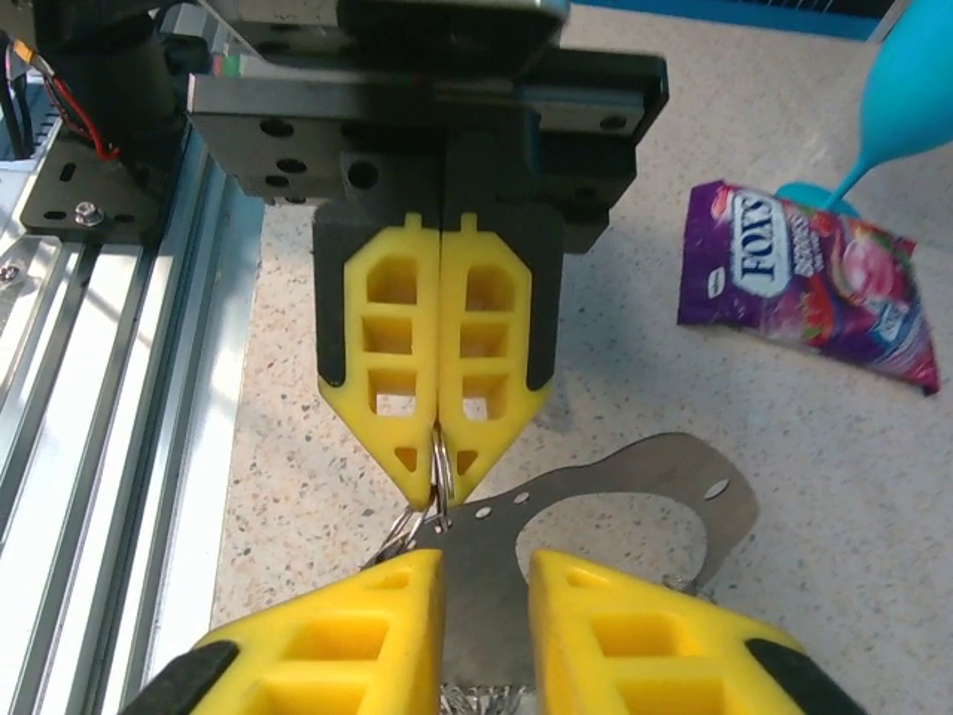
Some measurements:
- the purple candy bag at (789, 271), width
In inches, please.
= 6.0
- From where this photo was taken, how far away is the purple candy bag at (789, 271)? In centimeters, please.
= 36.2
